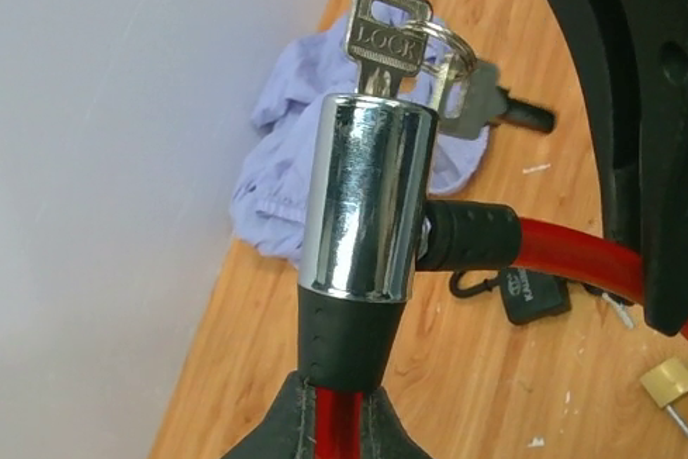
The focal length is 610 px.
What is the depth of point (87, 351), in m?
0.696
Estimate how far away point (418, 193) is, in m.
0.117
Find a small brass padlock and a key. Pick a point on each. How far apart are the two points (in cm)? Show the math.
Small brass padlock: pixel (669, 382), depth ≈ 41.4 cm
Key: pixel (383, 47), depth ≈ 11.1 cm
Offset in the image plane ≈ 23.6 cm
Depth offset = 41.4 - 11.1 = 30.3 cm
Straight-line distance = √(offset in the image plane² + depth offset²) = √(23.6² + 30.3²) = 38.4 cm
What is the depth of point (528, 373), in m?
0.494
